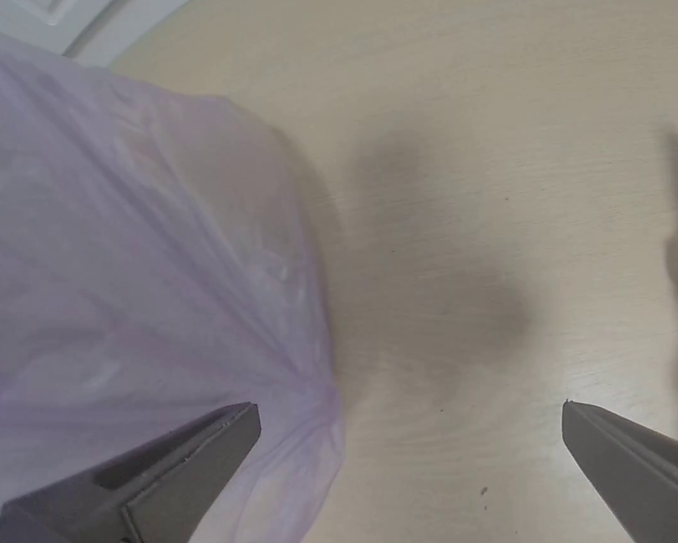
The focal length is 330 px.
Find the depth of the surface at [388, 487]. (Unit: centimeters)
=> The camera is 17.2 cm from the surface at [388, 487].
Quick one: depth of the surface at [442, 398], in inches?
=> Close to 6.5 in.
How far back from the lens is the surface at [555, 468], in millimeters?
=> It's 131 mm away.
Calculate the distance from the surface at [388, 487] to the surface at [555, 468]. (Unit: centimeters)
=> Around 9.3 cm.
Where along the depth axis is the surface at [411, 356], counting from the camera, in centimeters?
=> Approximately 17.8 cm.
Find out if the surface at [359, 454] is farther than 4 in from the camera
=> yes
